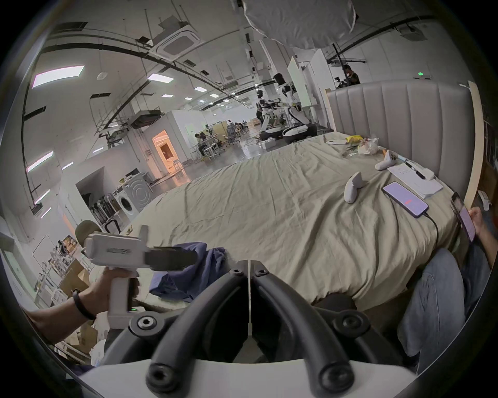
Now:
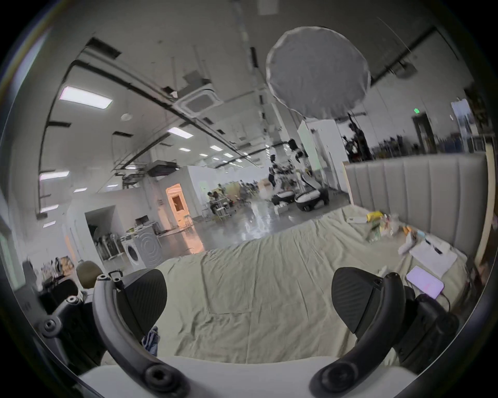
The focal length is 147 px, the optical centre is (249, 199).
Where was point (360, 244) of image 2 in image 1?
[336, 158]
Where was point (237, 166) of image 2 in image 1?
[225, 107]
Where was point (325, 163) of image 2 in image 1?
[315, 101]
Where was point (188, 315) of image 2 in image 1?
[168, 231]
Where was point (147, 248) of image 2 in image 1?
[139, 195]
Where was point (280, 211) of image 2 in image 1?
[268, 146]
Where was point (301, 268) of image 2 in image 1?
[274, 177]
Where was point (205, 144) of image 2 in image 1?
[188, 86]
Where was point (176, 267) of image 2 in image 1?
[163, 199]
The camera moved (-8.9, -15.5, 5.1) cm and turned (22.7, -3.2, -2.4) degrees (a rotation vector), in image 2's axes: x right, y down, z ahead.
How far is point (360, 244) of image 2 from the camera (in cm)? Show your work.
In image 1: (336, 158)
Lens distortion: too large to triangulate
Depth by eye: about 55.9 cm
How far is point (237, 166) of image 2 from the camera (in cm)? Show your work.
In image 1: (225, 107)
Lens distortion: too large to triangulate
Depth by eye: about 813.0 cm
